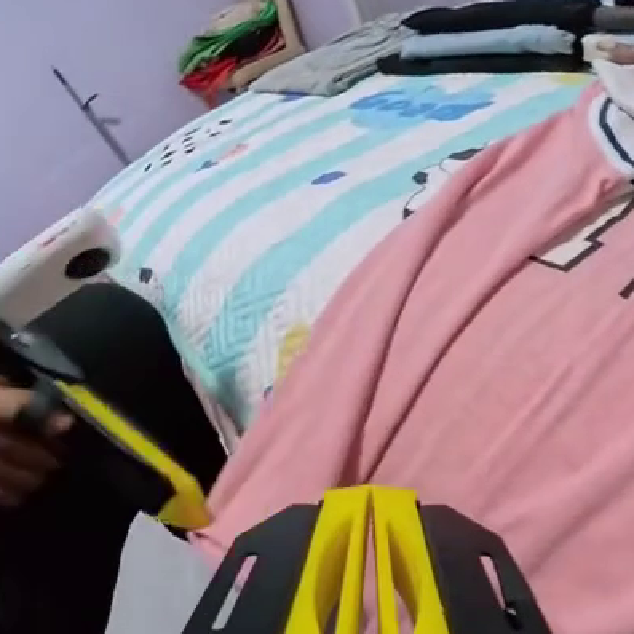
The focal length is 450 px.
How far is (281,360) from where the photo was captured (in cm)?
26.4

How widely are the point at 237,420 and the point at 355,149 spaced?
0.940 ft

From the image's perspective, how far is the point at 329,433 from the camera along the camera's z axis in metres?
0.204

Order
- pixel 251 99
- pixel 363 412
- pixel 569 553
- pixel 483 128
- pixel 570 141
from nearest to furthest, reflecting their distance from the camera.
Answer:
pixel 569 553 → pixel 363 412 → pixel 570 141 → pixel 483 128 → pixel 251 99

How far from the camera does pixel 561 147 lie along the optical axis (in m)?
0.309

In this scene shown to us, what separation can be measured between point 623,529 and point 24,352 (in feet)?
0.907

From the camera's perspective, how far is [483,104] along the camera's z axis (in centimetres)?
44.8

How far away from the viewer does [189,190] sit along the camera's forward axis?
0.518 meters

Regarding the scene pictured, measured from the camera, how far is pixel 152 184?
2.035ft

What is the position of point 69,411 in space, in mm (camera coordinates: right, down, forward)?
(-118, 36, 199)

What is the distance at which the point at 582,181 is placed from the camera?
10.01 inches

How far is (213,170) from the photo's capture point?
1.783 feet

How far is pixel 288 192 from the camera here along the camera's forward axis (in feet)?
1.322

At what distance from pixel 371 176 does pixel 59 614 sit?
385mm

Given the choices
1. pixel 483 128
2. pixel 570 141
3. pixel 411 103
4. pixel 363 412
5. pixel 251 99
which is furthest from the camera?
pixel 251 99

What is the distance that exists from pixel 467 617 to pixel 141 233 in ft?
1.689

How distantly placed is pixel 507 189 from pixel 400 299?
119mm

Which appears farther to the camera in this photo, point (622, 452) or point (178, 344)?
point (178, 344)

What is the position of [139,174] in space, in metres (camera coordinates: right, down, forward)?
(-0.273, -0.238, 0.708)

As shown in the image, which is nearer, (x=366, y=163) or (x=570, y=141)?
(x=570, y=141)

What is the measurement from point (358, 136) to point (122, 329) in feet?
0.966

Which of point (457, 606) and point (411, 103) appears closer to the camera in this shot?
point (457, 606)

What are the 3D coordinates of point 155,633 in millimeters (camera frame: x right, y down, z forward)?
(-311, 526, 638)
